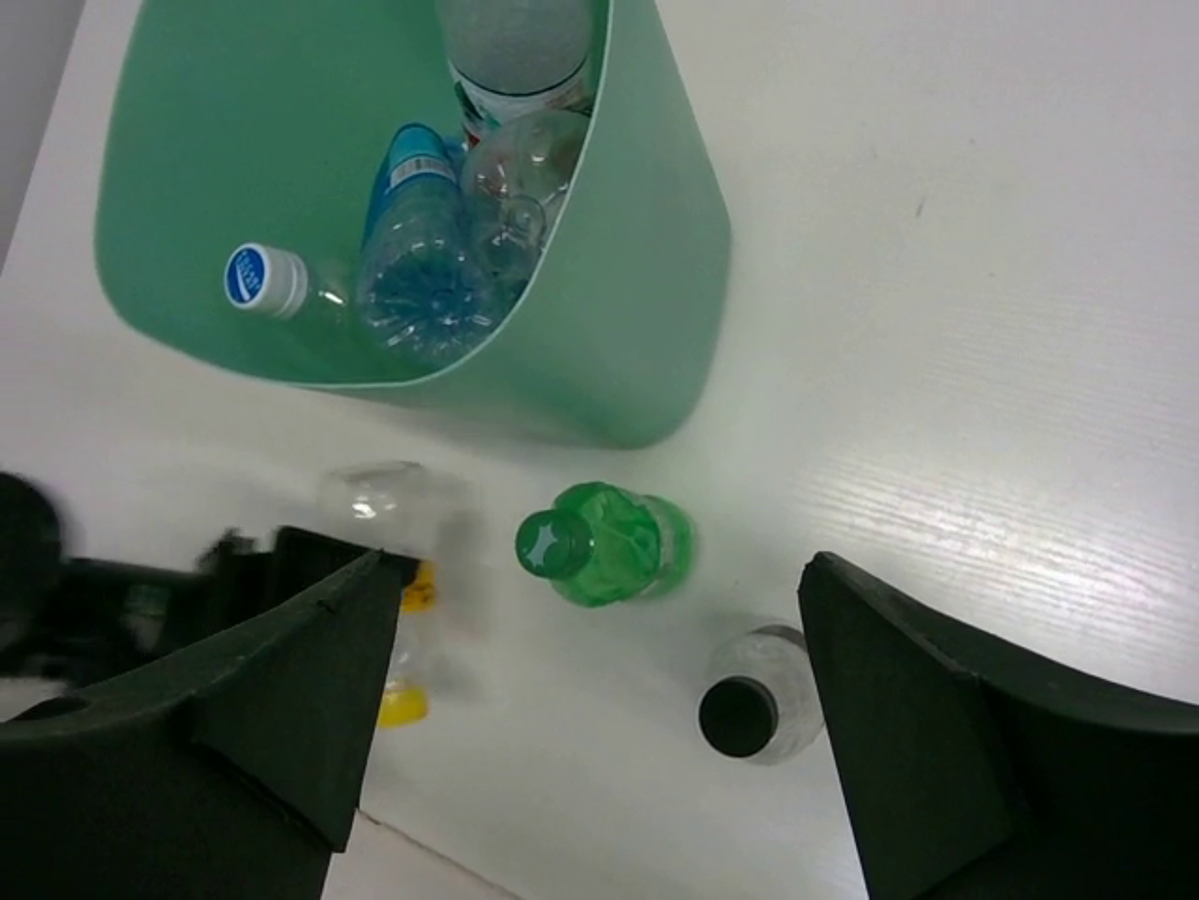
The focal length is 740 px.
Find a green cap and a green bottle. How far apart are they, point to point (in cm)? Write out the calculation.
Green cap: pixel (555, 535), depth: about 31.6 cm
Green bottle: pixel (609, 544), depth: about 34.3 cm
Difference in the image plane: about 2.4 cm
Depth difference = 34.3 - 31.6 = 2.7 cm
Total distance = sqrt(difference in the image plane^2 + depth difference^2) = sqrt(2.4^2 + 2.7^2) = 3.6 cm
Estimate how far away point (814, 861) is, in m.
0.411
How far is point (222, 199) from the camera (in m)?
0.343
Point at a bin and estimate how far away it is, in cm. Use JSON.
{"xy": [259, 111], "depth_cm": 34.8}
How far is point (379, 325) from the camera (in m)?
0.280
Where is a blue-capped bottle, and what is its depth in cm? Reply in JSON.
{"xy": [431, 300], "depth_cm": 27.7}
